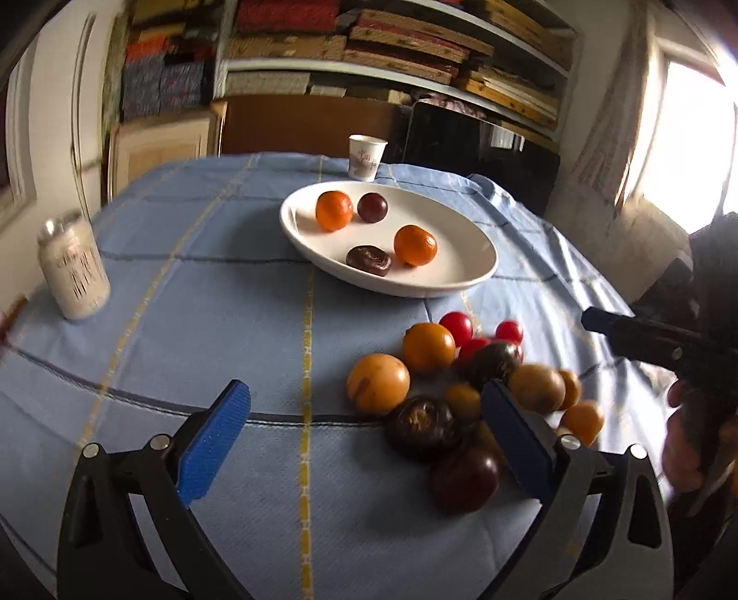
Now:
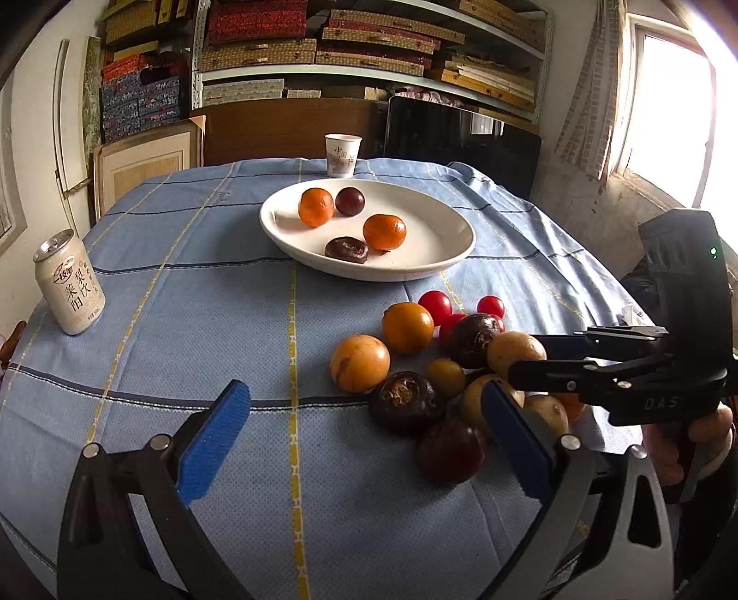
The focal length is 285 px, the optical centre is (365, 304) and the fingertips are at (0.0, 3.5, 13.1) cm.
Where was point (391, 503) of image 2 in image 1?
[401, 529]
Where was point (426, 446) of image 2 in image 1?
[441, 473]
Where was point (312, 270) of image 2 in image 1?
[330, 277]
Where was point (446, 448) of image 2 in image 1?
[461, 477]
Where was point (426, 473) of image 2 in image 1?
[438, 501]
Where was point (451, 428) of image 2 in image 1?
[467, 457]
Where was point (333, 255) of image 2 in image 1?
[355, 264]
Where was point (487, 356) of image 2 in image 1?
[508, 385]
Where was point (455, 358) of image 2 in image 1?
[475, 384]
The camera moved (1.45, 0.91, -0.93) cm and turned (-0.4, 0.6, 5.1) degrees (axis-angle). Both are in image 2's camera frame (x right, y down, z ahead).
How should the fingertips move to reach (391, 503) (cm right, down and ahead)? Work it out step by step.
Match in image 1: (401, 529)
Lens distortion: too large to triangulate
Depth ≈ 12.7 cm
Right of the camera ≈ 1.5 cm
Down from the camera ≈ 10.9 cm
From the fingertips = (right, down, depth) - fingertips = (1.5, 10.9, 12.7) - (0.0, 3.5, 13.1) = (1.5, 7.4, -0.4) cm
Between the fingers? no
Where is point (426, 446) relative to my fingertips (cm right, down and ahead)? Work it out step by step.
Match in image 1: (441, 473)
Lens distortion: too large to triangulate
Depth ≈ 13.4 cm
Right of the camera ≈ 3.3 cm
Down from the camera ≈ 7.5 cm
From the fingertips = (right, down, depth) - fingertips = (3.3, 7.5, 13.4) - (0.0, 3.5, 13.1) = (3.3, 4.0, 0.3) cm
Between the fingers? no
